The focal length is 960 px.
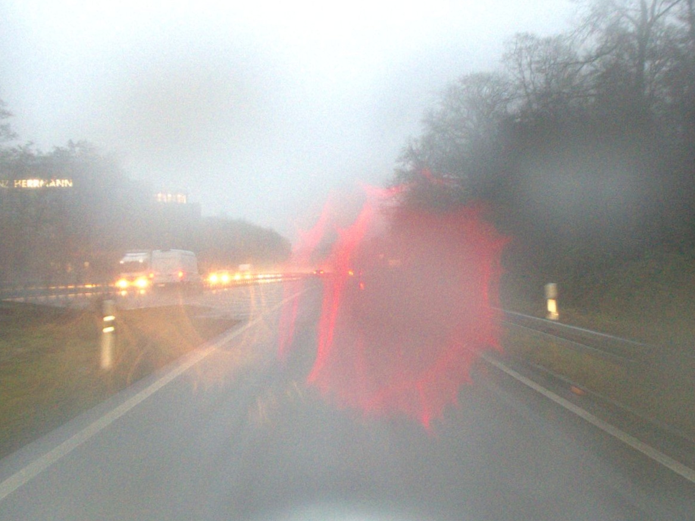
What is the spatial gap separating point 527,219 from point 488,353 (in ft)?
11.8

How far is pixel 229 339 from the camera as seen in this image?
20820 mm

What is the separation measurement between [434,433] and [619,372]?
15.3 ft

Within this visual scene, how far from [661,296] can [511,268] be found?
12405mm

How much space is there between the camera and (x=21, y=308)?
70.6 ft

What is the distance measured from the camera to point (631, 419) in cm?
1036

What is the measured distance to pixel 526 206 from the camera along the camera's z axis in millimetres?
15096

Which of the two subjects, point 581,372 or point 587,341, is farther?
point 587,341

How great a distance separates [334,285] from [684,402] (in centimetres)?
1727

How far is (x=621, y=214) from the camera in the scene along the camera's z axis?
37.4 meters

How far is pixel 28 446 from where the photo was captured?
8535 mm

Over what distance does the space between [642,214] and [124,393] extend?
95.2ft

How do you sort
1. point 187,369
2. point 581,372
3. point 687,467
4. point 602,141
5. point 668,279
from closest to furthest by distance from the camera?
1. point 687,467
2. point 581,372
3. point 187,369
4. point 668,279
5. point 602,141

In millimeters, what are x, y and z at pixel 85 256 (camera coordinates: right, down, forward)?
(-3851, -57, 14223)

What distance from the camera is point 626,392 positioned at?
11567 millimetres

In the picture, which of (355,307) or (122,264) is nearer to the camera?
(122,264)

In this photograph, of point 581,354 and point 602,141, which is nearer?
point 581,354

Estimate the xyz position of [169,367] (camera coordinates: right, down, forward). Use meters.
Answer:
(-2.63, 1.51, 14.21)

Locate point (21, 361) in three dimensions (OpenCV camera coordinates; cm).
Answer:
(-537, 160, 1595)

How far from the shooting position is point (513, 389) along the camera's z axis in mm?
14986

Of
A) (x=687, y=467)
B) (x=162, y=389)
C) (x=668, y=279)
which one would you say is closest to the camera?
(x=687, y=467)

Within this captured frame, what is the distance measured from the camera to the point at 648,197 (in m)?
37.2

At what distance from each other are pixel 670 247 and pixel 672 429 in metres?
26.1
